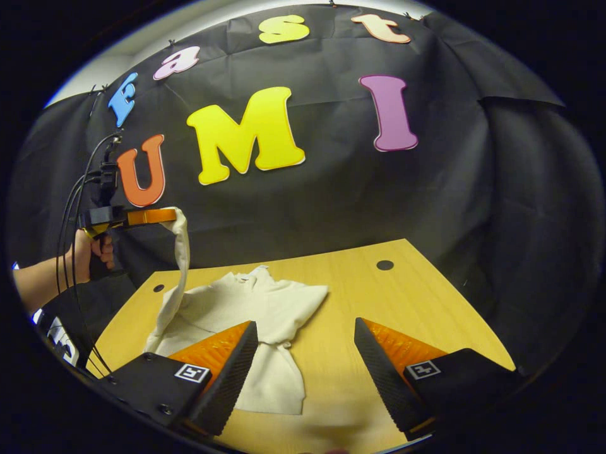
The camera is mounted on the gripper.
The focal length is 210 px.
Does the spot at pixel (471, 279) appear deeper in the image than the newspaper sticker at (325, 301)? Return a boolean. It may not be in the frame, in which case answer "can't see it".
can't see it
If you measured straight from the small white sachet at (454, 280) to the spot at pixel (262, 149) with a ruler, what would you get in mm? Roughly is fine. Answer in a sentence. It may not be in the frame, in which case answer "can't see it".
can't see it
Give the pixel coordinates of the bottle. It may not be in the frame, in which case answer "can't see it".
can't see it
Which is the closer of the two, the wooden table at (405, 296) or the spot at pixel (295, 278)? Tell me briefly. It may not be in the frame, in which case answer "can't see it".
Looks like the wooden table at (405, 296).
